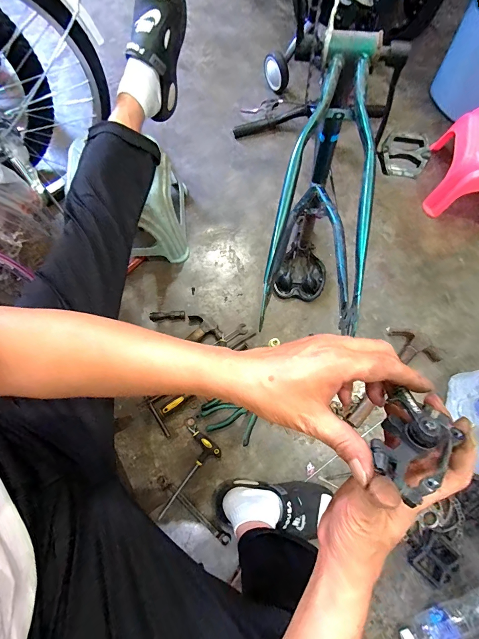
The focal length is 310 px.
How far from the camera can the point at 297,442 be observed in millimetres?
765

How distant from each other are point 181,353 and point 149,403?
55.8 cm

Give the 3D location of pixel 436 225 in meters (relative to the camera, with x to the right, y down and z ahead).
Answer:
(0.601, -0.284, 0.939)

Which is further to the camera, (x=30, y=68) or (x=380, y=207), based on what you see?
(x=380, y=207)

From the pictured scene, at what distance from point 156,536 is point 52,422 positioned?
197 millimetres

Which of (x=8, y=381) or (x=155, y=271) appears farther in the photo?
(x=155, y=271)

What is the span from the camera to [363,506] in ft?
0.728

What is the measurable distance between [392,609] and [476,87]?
4.935ft

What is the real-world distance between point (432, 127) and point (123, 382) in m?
1.346

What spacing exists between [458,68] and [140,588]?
1.538 m

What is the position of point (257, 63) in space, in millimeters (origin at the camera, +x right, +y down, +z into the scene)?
(66, -933, 1168)

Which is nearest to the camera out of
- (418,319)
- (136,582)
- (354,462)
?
(354,462)

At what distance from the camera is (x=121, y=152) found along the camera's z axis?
0.650m

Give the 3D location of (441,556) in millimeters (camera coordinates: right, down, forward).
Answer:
(457, 537, 664)

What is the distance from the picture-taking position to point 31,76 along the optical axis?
689mm

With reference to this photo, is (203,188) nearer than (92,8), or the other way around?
(203,188)

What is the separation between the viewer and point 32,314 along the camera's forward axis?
0.934 ft

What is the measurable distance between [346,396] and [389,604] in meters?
0.708

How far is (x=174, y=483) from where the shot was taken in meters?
0.722

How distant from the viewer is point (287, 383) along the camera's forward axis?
23.5 cm

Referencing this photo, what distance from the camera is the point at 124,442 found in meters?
0.751

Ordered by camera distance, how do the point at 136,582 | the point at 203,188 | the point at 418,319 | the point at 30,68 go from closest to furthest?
the point at 136,582 < the point at 30,68 < the point at 418,319 < the point at 203,188

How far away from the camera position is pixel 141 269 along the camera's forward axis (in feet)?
2.938
